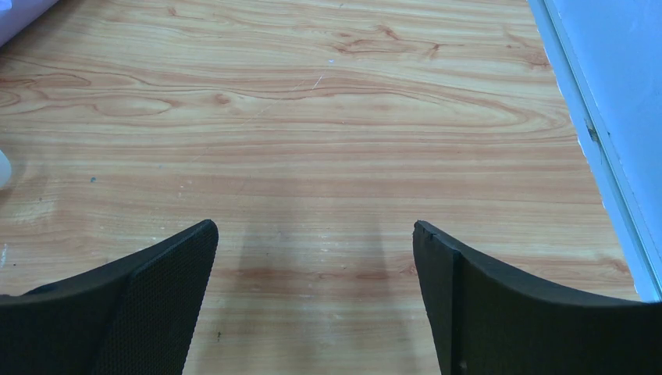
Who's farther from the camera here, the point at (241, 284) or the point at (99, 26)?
point at (99, 26)
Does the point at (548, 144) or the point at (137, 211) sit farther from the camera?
point at (548, 144)
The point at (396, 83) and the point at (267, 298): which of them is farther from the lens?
point at (396, 83)
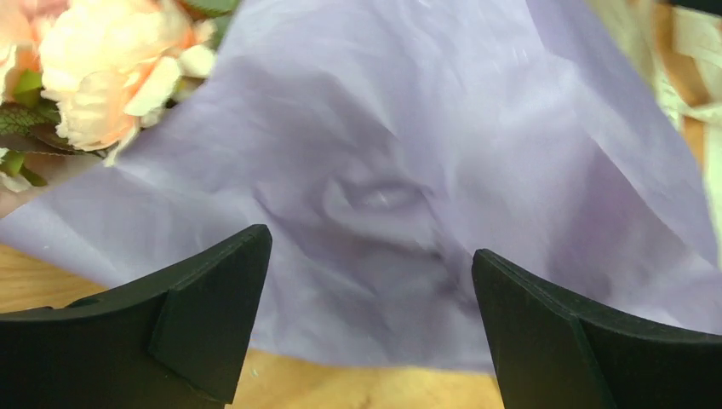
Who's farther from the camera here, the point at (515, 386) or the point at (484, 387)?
point at (484, 387)
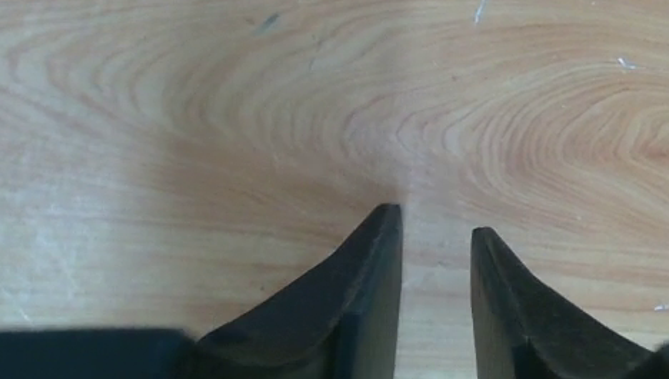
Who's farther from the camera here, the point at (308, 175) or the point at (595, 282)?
point at (595, 282)
